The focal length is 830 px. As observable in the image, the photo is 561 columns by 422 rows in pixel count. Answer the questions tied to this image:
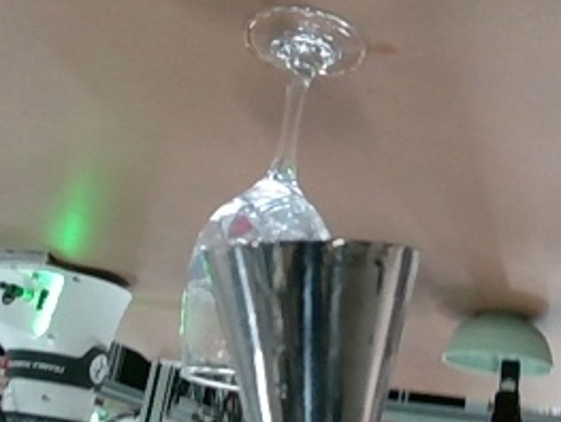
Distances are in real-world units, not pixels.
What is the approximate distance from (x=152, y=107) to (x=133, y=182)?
166 mm

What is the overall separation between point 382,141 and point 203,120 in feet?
0.424

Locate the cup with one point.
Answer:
[312, 342]

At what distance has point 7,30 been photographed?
1.741ft

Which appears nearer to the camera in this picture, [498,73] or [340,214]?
[498,73]

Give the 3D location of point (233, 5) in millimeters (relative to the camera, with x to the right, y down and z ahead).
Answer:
(-24, -112, 457)

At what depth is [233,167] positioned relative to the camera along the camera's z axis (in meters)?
0.678

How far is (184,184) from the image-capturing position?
0.736m

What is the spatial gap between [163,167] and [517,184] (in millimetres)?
291

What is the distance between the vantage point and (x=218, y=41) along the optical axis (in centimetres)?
49.5

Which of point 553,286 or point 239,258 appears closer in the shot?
point 239,258

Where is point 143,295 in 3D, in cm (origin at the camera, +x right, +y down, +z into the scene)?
(-19.1, 12.1, 120.2)

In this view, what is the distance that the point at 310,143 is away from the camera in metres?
0.609

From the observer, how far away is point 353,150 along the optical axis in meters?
0.604

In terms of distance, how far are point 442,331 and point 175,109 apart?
0.639 metres

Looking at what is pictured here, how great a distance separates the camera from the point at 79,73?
56.7 centimetres

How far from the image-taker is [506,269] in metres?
0.808

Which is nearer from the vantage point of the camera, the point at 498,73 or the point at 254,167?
the point at 498,73
